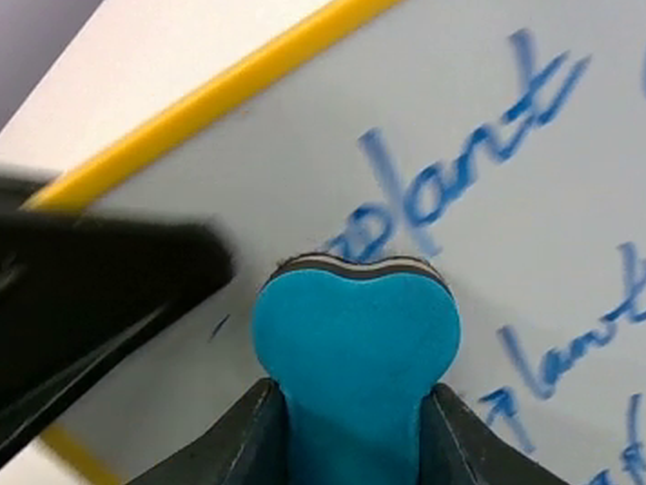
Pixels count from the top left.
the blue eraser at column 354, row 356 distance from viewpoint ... 13.1 centimeters
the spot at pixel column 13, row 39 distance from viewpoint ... 54.0 centimeters
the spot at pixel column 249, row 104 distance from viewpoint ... 13.0 centimeters
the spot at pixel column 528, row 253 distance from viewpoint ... 15.8 centimeters
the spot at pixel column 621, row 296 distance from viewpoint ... 16.9 centimeters
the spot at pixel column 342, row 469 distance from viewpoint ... 13.2 centimeters
